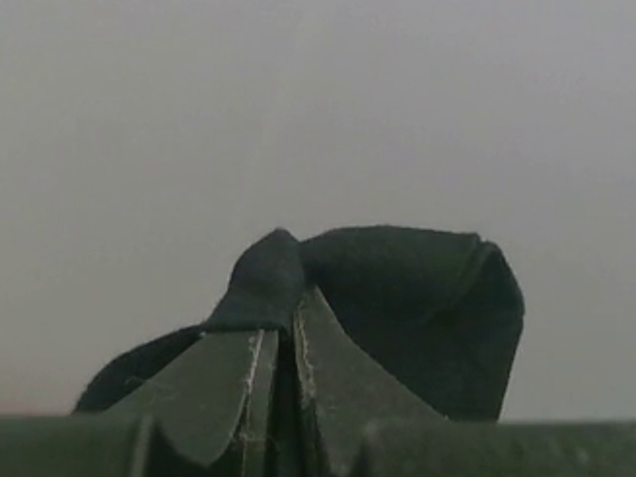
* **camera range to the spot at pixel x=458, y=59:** 15.3 in.
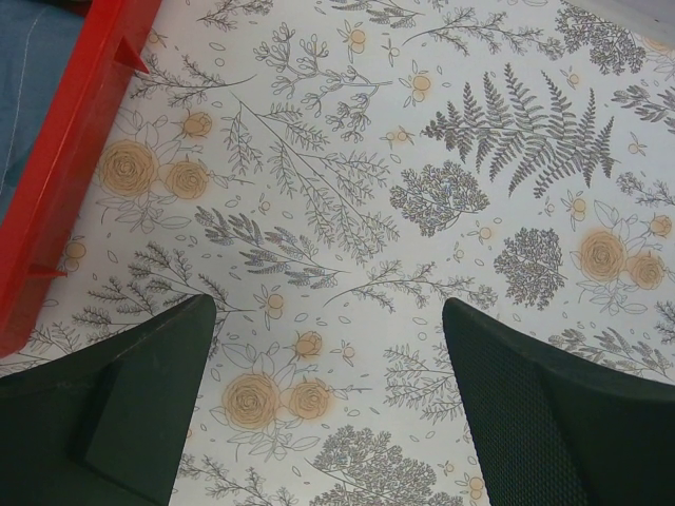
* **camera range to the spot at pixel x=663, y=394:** 2.6 in.
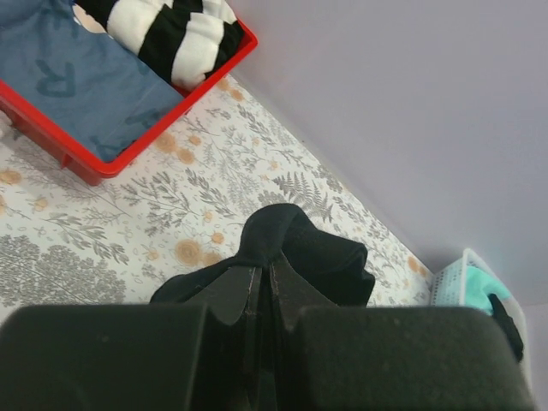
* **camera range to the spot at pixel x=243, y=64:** 27.0 in.
